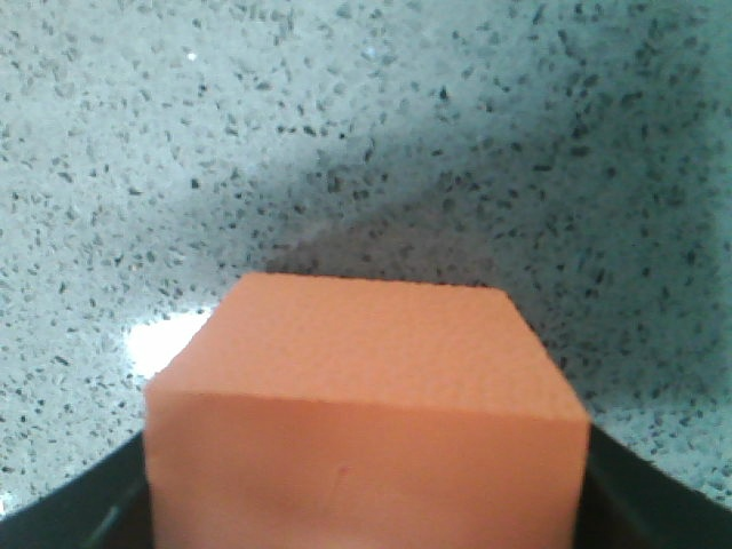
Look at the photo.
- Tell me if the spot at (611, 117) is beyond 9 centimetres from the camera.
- yes
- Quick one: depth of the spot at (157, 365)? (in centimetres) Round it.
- The depth is 14 centimetres.
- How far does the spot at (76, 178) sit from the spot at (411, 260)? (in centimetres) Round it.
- Roughly 8 centimetres in a straight line.
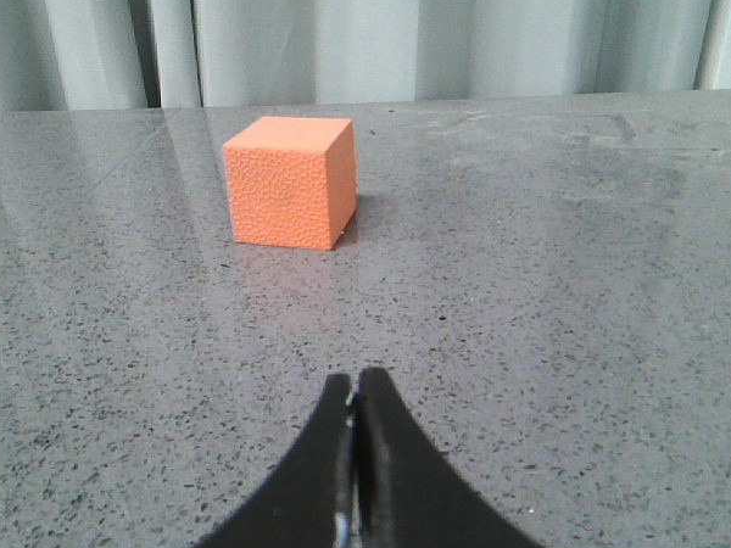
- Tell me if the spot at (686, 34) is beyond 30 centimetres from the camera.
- yes
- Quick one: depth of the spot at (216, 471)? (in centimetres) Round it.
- The depth is 21 centimetres.
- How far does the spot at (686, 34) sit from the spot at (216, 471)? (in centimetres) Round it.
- Roughly 64 centimetres in a straight line.
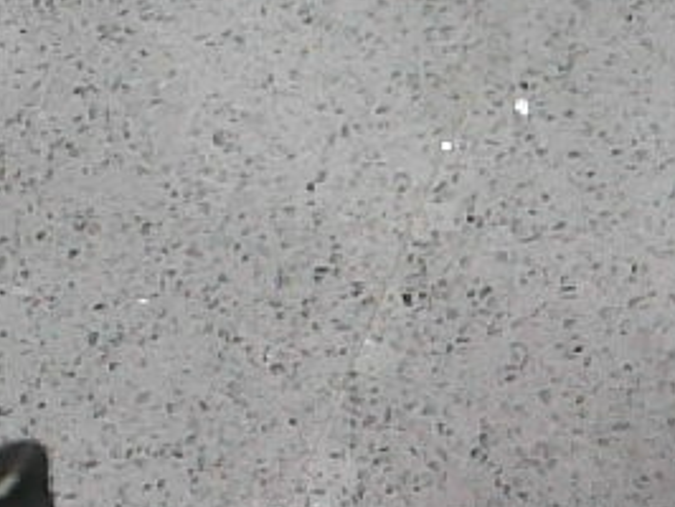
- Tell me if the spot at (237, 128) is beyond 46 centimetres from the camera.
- no
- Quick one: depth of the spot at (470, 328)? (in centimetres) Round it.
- The depth is 28 centimetres.
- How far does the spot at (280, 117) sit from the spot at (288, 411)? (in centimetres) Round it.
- Roughly 8 centimetres in a straight line.
